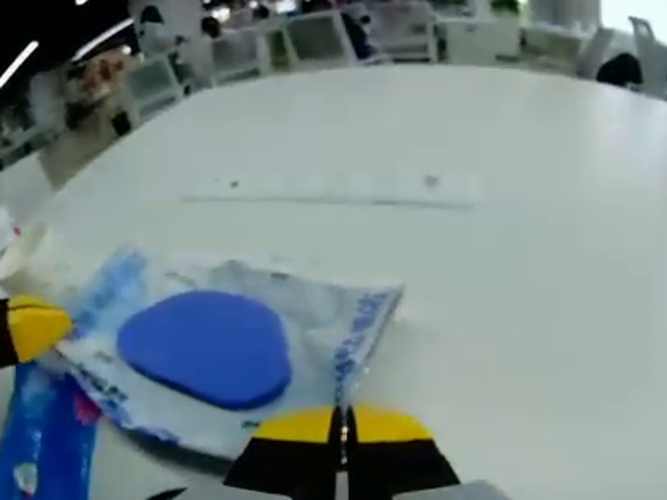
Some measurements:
What's the camera depth reading for the spot at pixel x=210, y=408? In cm, please.
=> The picture puts the spot at pixel x=210, y=408 at a depth of 13.6 centimetres.
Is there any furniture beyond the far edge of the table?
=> Yes, there are chairs.
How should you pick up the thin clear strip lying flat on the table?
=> Pinch it gently across its narrow width.
What's the straight distance from the spot at pixel x=86, y=281 over to the spot at pixel x=145, y=484? In cm, please.
=> The distance from the spot at pixel x=86, y=281 to the spot at pixel x=145, y=484 is 22.1 centimetres.
Judging from the image, how far is the bag at x=322, y=322 from the spot at pixel x=210, y=408? In cm, please.
=> The segment joining the bag at x=322, y=322 and the spot at pixel x=210, y=408 has a length of 6.8 centimetres.
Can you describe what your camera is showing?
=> Yellow-and-black gripper tips are over a white table holding a plastic packet with a blue rounded shape on it, another blue package and a clear strip like a ruler, with chairs in the background.
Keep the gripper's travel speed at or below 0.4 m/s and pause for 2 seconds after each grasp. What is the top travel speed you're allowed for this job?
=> 0.4 m/s
